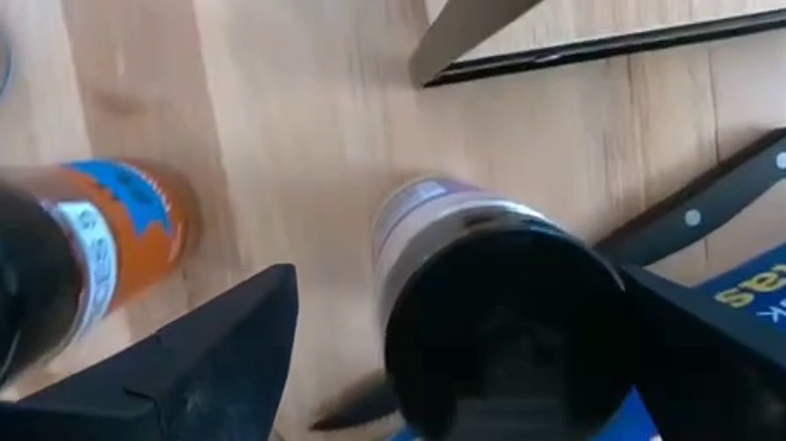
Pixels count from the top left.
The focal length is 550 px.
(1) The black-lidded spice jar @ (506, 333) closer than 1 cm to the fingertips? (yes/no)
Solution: No
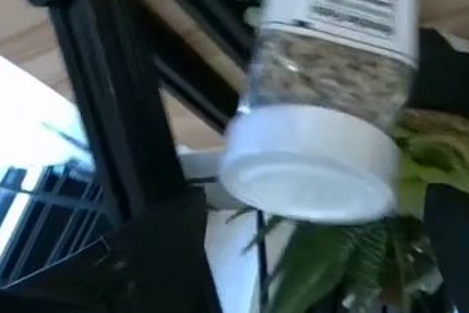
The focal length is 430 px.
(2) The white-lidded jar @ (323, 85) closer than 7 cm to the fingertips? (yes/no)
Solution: Yes
